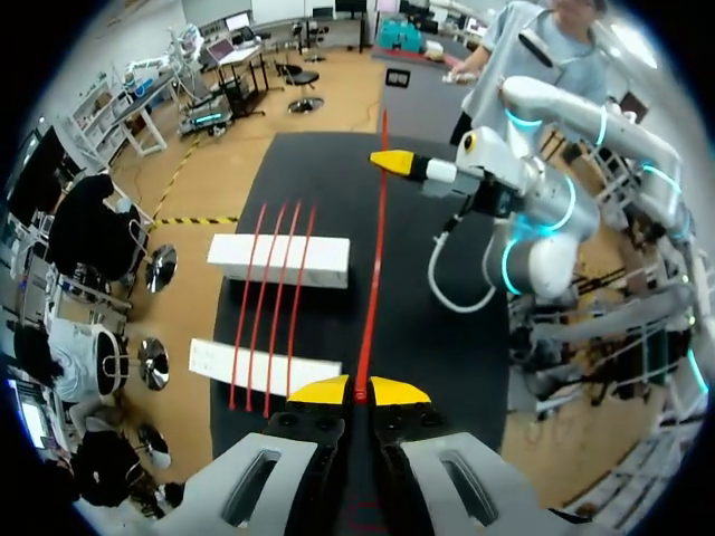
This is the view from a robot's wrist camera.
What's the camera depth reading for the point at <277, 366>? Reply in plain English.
Approximately 13.4 inches.
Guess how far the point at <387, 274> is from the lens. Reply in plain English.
20.5 inches from the camera.
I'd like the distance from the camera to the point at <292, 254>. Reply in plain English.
Its depth is about 16.0 inches.
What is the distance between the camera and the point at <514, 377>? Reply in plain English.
It's 40.0 inches away.
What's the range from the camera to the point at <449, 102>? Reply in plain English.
Around 47.7 inches.
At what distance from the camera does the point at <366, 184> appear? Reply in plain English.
I'd say 23.7 inches.
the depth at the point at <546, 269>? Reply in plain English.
Around 10.5 inches.
